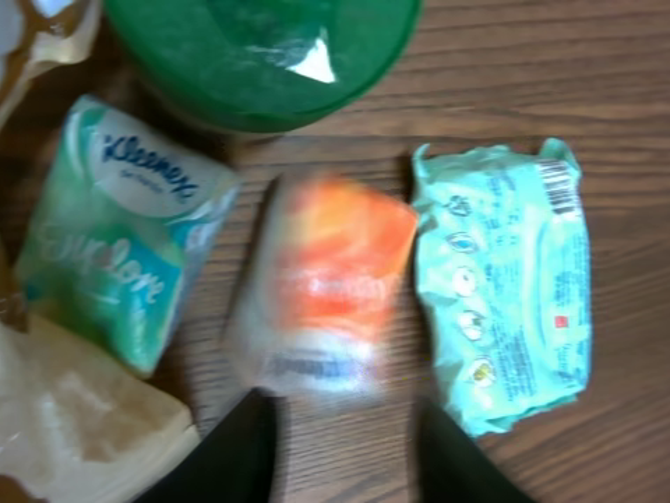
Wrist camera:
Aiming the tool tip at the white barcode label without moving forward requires 90 mm right and 20 mm up.
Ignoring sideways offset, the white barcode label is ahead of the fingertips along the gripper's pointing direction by 117 mm.
